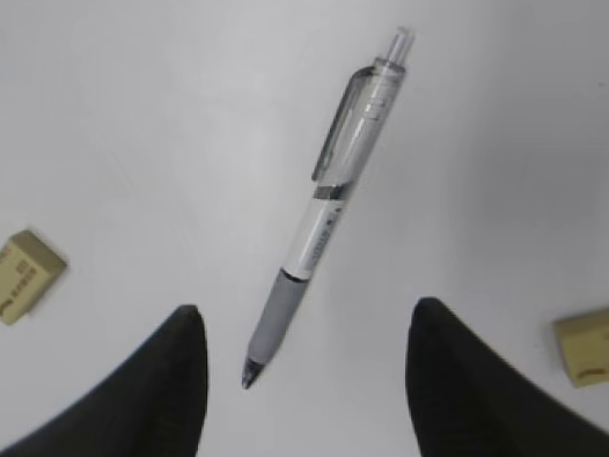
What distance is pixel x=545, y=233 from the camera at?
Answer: 20.0 centimeters
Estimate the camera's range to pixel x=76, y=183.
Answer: 21.6 centimeters
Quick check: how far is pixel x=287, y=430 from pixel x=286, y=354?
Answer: 3.5 centimeters
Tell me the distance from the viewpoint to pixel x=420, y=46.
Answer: 18.8 centimeters
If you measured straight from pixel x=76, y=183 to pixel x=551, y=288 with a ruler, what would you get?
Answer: 18.0 centimeters
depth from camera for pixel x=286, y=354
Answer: 22.7 centimeters
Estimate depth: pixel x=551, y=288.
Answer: 20.6 centimeters
